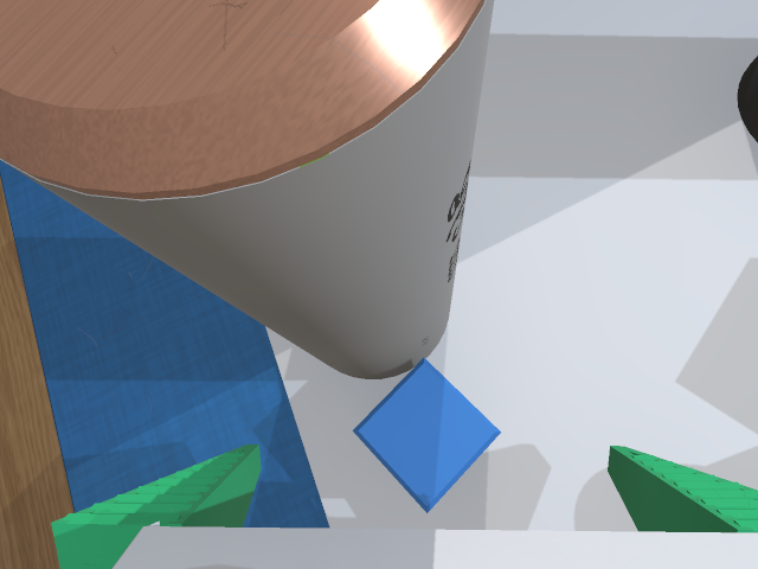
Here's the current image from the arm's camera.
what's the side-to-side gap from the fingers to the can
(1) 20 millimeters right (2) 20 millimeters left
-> 2
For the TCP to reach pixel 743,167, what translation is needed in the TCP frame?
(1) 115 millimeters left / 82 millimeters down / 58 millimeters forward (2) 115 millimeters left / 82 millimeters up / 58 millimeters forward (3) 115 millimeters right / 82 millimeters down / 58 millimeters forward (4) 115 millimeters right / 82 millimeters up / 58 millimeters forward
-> 4
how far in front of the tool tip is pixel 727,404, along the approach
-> 18 millimeters
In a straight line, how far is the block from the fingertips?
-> 12 millimeters
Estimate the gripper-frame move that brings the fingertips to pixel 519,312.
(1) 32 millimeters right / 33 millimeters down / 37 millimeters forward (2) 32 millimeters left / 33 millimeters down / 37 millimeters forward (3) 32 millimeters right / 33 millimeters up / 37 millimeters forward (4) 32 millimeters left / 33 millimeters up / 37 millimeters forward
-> 3
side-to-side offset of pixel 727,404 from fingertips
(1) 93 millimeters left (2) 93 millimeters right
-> 2
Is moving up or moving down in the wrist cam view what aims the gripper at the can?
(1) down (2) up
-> 2
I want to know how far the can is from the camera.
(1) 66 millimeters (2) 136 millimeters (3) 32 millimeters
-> 3
